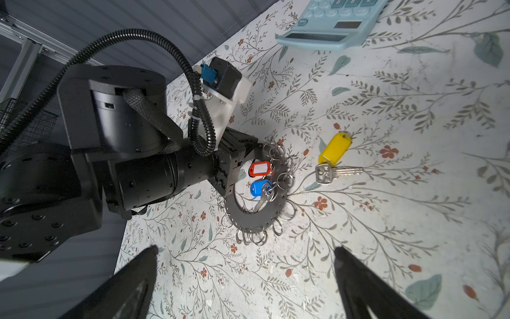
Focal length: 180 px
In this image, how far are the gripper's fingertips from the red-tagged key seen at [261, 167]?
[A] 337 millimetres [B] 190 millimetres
[B]
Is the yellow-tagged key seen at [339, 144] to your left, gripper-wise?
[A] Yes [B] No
[B]
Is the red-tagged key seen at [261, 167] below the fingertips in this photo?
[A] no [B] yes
[A]
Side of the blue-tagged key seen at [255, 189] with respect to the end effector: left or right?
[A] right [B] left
[A]
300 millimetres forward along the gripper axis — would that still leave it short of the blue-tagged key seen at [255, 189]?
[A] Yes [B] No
[B]
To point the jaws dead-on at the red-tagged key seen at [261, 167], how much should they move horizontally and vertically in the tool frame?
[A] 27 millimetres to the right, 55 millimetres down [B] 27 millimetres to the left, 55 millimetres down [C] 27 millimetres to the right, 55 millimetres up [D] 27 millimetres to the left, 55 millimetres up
[A]
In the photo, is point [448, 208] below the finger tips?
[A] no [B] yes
[A]
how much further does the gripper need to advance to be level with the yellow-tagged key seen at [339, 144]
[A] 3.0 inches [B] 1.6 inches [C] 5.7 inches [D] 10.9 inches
[C]
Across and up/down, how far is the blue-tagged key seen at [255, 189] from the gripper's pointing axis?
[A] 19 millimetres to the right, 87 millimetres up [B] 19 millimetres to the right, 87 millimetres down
[B]
